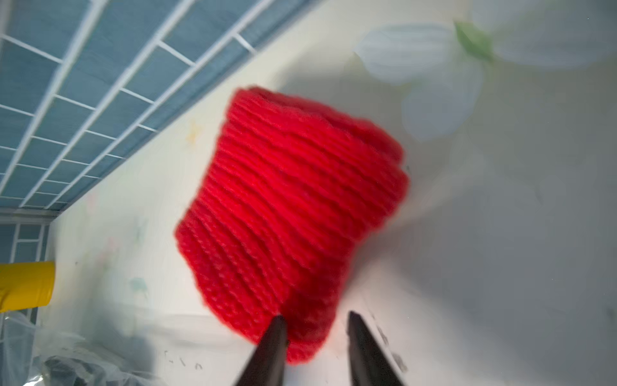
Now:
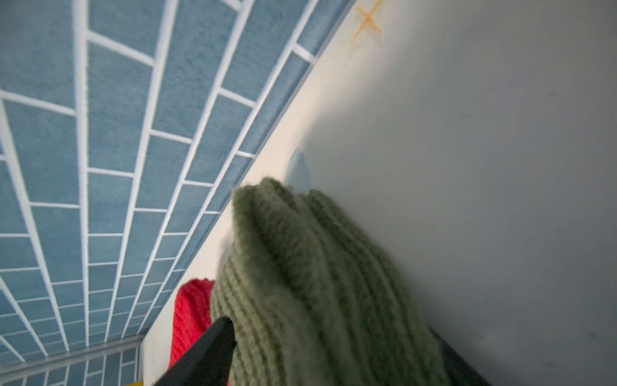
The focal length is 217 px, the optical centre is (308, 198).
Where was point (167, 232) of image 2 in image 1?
[173, 36]
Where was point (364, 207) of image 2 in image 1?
out of view
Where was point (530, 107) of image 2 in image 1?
out of view
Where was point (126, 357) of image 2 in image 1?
[24, 232]
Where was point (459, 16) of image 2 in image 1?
out of view
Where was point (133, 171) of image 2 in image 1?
out of view
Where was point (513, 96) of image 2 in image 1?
out of view
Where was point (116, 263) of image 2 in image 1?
[59, 60]
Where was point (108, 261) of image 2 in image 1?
[46, 48]
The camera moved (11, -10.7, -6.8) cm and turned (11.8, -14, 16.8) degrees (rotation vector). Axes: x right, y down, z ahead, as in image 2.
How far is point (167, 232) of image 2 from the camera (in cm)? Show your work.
Match in image 1: (173, 36)
Lens distortion: small, but non-square pixels can throw off triangulation
Depth: about 32.2 cm
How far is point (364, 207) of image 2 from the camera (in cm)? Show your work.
Match in image 1: out of view, so can't triangulate
Depth: about 11.9 cm
